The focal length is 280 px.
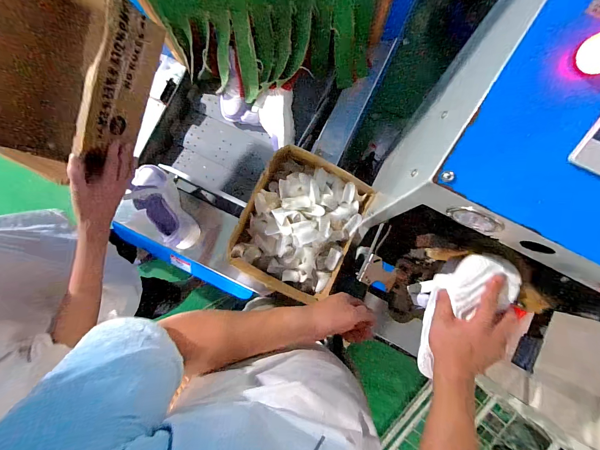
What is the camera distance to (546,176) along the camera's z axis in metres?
0.252

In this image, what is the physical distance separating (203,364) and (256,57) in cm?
70.5

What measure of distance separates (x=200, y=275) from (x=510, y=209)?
765 mm

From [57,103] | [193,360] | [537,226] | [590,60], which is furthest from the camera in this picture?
[57,103]

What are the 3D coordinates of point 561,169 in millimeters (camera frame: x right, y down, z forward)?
(233, -49, 247)

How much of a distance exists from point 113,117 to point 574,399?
4.404 feet

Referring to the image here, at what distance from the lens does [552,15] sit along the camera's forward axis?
220 millimetres

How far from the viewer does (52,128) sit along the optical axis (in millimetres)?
580

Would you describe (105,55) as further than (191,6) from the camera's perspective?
No

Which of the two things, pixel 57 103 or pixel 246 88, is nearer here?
pixel 57 103

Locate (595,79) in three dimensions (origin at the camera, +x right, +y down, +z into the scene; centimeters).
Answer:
(23.6, -11.6, 22.1)

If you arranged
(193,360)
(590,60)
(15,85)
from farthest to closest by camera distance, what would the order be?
1. (15,85)
2. (193,360)
3. (590,60)

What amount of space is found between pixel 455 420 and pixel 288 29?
2.739 feet

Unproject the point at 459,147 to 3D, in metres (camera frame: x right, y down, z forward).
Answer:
(0.151, -0.073, 0.262)

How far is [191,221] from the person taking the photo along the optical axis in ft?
2.416

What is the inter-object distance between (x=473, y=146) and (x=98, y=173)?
0.540 m

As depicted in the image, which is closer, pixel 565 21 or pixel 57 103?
pixel 565 21

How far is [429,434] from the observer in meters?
0.403

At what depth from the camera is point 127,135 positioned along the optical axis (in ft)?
1.639

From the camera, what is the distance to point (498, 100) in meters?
0.243

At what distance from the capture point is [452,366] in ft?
1.348

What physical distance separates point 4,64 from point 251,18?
487 mm

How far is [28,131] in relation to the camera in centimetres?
54.0
